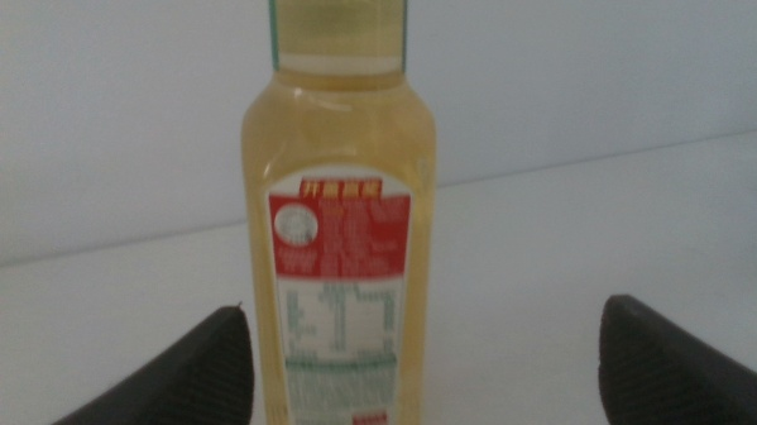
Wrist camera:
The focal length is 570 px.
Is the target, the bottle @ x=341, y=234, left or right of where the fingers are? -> left
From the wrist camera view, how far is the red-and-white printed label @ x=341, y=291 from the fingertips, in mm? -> 66mm
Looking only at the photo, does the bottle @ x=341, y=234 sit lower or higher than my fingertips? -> higher
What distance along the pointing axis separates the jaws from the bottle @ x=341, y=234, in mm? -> 56mm
